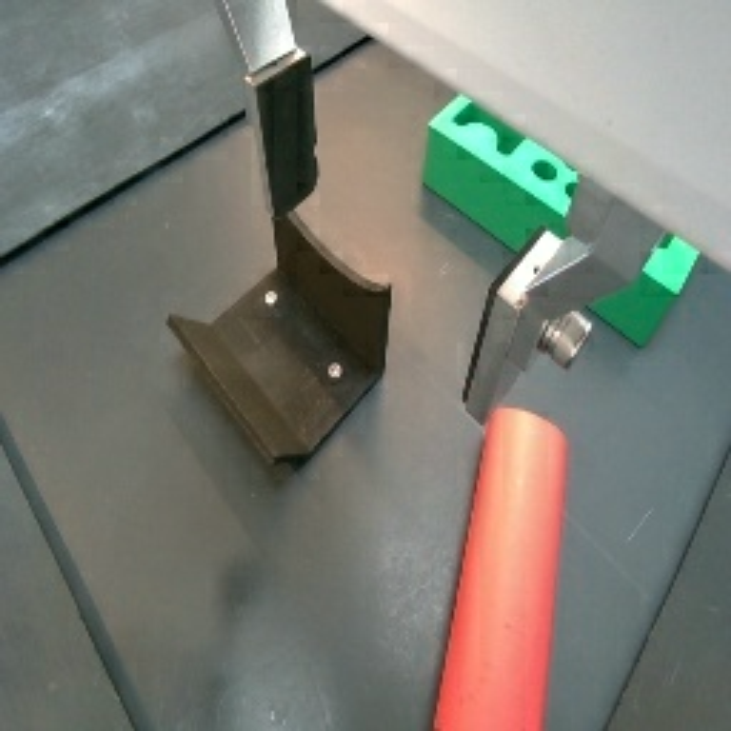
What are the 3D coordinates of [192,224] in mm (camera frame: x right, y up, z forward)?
(-154, 99, 415)

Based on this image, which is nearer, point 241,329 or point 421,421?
point 421,421

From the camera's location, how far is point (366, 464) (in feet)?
1.021

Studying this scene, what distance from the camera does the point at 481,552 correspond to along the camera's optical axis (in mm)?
255

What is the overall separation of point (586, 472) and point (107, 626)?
0.319 metres

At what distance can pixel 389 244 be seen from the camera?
1.338ft

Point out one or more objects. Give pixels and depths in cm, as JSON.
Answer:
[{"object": "board", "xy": [518, 178], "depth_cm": 37.5}, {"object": "dark fixture", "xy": [286, 358], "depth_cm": 34.1}]

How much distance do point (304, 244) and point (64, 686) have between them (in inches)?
9.67

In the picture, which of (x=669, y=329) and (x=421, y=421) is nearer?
(x=421, y=421)

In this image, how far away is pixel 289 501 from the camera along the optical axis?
0.299m

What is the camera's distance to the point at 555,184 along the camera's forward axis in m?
0.372

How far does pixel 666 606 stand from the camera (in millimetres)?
264

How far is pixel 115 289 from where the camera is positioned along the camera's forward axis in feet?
1.238

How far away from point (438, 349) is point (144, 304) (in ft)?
0.805

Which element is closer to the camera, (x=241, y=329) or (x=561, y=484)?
(x=561, y=484)

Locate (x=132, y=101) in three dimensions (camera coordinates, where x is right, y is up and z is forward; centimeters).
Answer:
(-21.9, 19.4, 43.1)

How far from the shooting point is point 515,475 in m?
0.271

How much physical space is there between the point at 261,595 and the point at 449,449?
14.6 cm
